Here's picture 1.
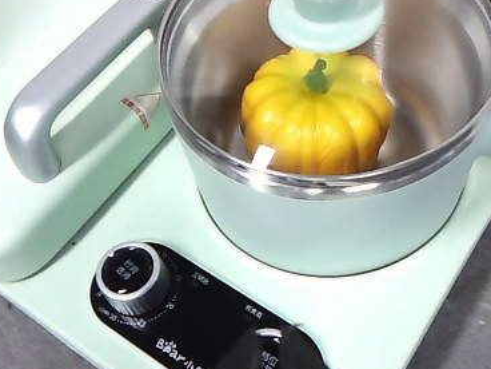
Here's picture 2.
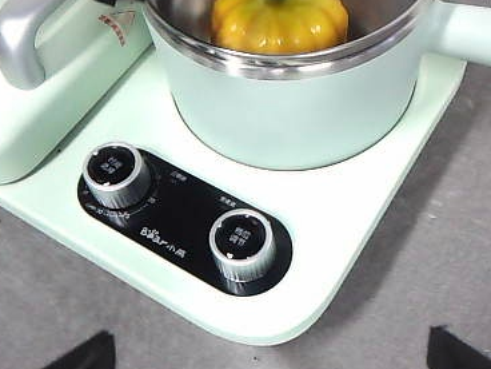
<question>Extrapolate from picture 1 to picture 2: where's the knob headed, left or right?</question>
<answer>right</answer>
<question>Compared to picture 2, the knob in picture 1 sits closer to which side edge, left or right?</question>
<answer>left</answer>
